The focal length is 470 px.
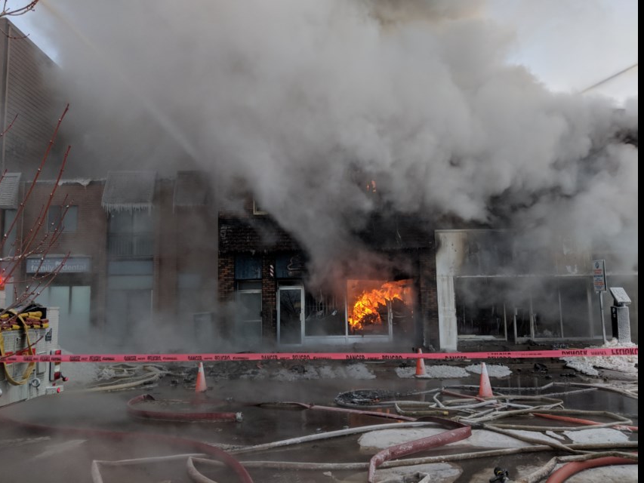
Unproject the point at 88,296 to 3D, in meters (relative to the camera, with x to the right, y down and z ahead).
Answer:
(-7.29, 1.71, 14.61)

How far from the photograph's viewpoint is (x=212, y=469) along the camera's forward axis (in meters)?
4.26

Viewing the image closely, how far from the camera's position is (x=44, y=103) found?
1956 centimetres

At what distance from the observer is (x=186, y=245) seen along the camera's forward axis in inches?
565

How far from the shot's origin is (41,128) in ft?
64.7

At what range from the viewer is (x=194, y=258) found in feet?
46.9

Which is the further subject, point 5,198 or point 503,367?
point 5,198

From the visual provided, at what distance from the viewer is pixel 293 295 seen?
1262cm

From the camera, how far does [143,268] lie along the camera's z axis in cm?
1457

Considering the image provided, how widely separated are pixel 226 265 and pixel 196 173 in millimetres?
3355

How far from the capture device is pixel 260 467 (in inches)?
168

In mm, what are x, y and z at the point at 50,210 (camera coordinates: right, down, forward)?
(-8704, -1005, 14990)

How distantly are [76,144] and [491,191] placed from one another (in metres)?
17.9

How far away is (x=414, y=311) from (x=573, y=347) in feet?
12.8

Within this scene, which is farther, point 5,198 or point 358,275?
point 5,198

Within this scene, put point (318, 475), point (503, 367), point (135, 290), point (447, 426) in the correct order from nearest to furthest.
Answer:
point (318, 475) < point (447, 426) < point (503, 367) < point (135, 290)

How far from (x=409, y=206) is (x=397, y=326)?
132 inches

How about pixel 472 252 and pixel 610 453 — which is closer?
pixel 610 453

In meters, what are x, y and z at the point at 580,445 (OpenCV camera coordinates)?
(2.47, 1.95, 4.52)

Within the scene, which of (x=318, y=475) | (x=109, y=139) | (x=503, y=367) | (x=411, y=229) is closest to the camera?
(x=318, y=475)

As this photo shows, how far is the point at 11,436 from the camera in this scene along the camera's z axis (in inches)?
214

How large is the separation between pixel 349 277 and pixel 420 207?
2522mm

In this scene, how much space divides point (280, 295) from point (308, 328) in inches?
45.8
